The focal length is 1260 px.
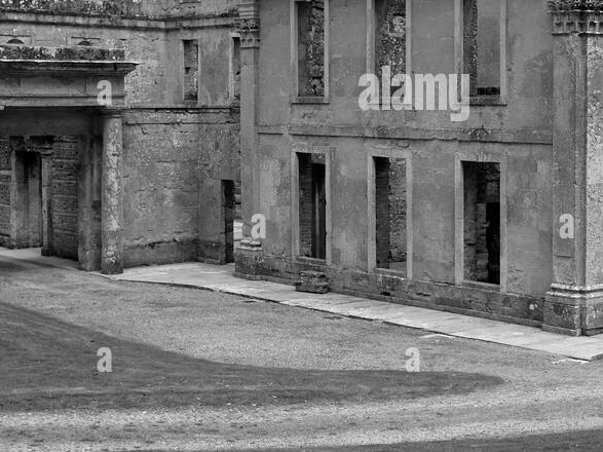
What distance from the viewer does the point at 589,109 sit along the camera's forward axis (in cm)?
2524

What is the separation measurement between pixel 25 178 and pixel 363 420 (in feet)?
84.5

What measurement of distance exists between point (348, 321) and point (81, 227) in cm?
1116

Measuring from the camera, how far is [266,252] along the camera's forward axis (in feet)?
112

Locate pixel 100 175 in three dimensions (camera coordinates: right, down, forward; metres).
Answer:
(-5.56, -1.43, 35.46)

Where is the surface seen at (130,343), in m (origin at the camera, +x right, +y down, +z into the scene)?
(-3.19, 2.20, 24.27)

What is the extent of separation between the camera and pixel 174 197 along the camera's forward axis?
38016 millimetres

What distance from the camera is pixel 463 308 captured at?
28.1m

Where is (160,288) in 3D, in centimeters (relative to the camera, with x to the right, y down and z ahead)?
(-363, 160, 3329)

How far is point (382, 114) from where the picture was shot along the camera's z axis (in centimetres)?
3016

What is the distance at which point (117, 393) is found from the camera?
1929 cm

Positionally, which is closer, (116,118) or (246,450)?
(246,450)

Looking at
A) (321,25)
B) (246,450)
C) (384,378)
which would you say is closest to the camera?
(246,450)

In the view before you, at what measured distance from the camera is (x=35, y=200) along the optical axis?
41462 millimetres

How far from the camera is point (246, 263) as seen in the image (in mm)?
34635

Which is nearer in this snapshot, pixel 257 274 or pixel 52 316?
pixel 52 316

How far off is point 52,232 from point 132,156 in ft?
13.8

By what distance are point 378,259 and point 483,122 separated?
4817 millimetres

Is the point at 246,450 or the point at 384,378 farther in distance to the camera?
the point at 384,378

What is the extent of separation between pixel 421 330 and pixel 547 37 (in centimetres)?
673

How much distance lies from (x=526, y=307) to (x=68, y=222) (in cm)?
1711

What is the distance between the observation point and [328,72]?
3178 cm

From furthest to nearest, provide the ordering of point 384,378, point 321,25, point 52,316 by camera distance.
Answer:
point 321,25
point 52,316
point 384,378
